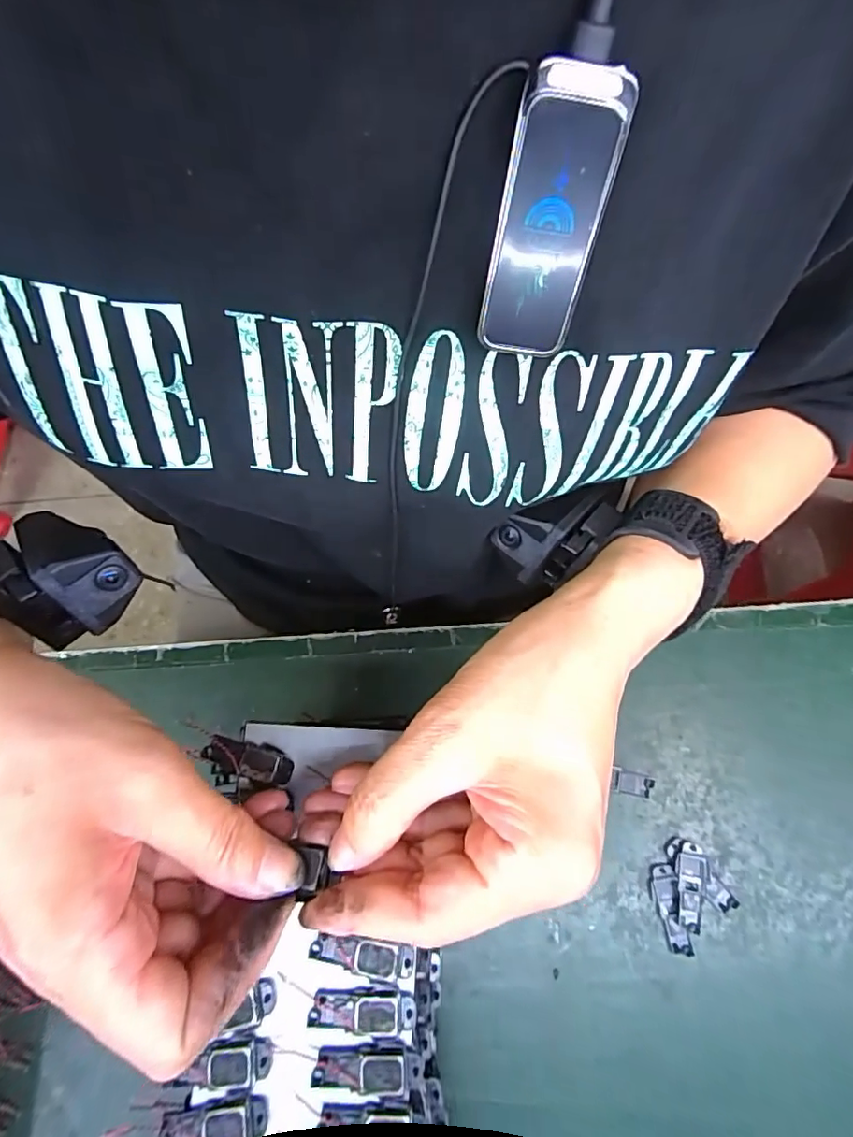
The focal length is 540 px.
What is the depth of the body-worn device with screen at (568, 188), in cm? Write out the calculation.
Endpoints: (591, 63), (511, 354)
Physical size ≈ 8.0 cm
Apparent size = √((591 − 511)² + (354 − 63)²) = 302 px
Depth = focal length × physical size ÷ apparent size = 540 × 8.0 ÷ 302 = 14.3 cm
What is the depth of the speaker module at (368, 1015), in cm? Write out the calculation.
Endpoints: (308, 1012), (416, 1012)
Physical size ≈ 4.1 cm
Apparent size = 416 − 308 = 108 px
Depth = focal length × physical size ÷ apparent size = 540 × 4.1 ÷ 108 = 20.5 cm
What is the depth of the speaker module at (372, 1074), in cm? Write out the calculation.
Endpoints: (313, 1068), (419, 1072)
Physical size ≈ 3.9 cm
Apparent size = √((419 − 313)² + (1072 − 1068)²) = 106 px
Depth = focal length × physical size ÷ apparent size = 540 × 3.9 ÷ 106 = 19.9 cm
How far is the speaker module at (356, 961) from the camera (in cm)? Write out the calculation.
Endpoints: (308, 950), (416, 967)
Physical size ≈ 4.3 cm
Apparent size = √((416 − 308)² + (967 − 950)²) = 109 px
Depth = focal length × physical size ÷ apparent size = 540 × 4.3 ÷ 109 = 21.3 cm
